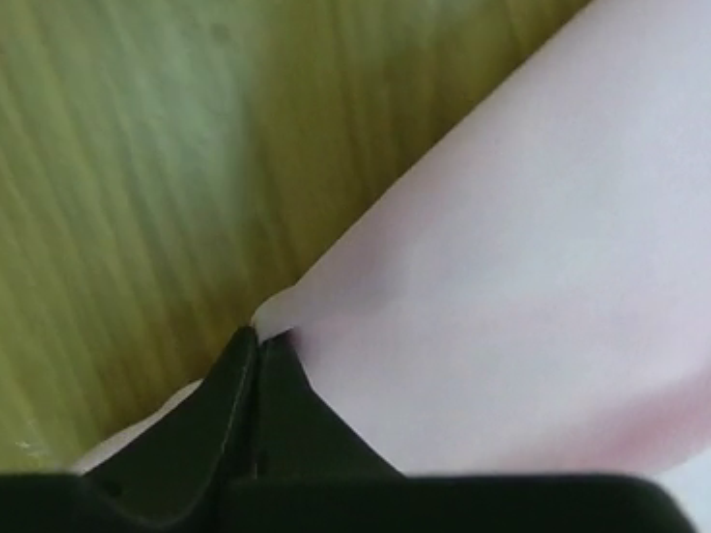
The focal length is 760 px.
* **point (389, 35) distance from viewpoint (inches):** 5.7
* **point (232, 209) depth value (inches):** 6.4
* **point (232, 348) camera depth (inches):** 5.2
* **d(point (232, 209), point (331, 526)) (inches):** 5.3
